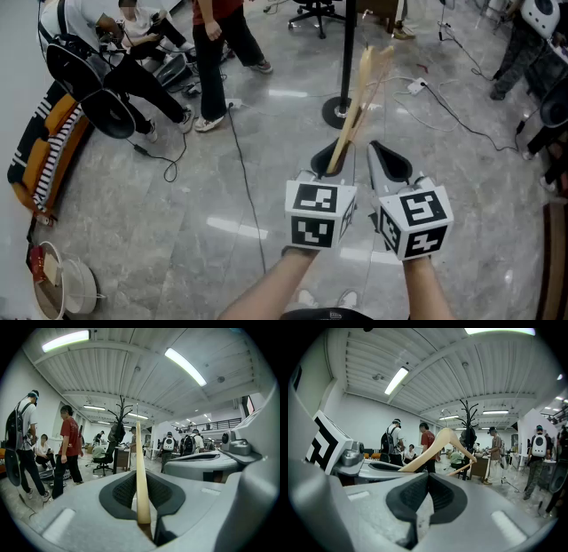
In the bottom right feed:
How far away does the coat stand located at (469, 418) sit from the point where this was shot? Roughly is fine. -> 83 centimetres from the camera.
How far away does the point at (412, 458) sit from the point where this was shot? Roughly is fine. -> 261 centimetres from the camera.
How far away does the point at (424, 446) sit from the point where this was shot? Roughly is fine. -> 136 centimetres from the camera.
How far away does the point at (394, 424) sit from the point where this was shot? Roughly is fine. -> 149 centimetres from the camera.
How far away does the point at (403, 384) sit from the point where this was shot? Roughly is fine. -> 161 centimetres from the camera.
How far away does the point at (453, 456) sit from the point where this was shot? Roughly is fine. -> 224 centimetres from the camera.
